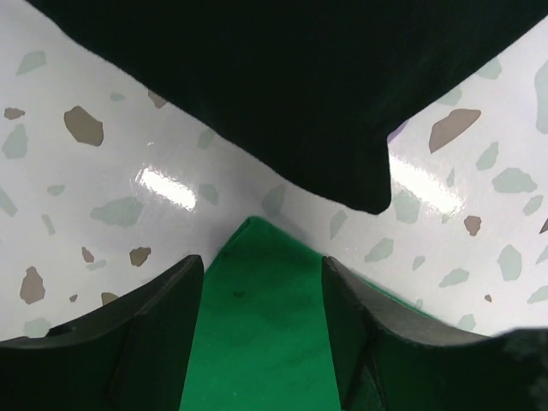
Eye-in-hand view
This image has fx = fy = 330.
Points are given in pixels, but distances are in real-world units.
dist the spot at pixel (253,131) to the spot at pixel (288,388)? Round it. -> 0.15m.
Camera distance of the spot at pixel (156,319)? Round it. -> 0.09m.
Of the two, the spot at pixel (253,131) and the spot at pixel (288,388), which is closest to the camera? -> The spot at pixel (253,131).
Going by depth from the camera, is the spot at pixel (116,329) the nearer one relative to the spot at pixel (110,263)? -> Yes.
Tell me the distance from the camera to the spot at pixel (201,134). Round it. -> 0.15m.
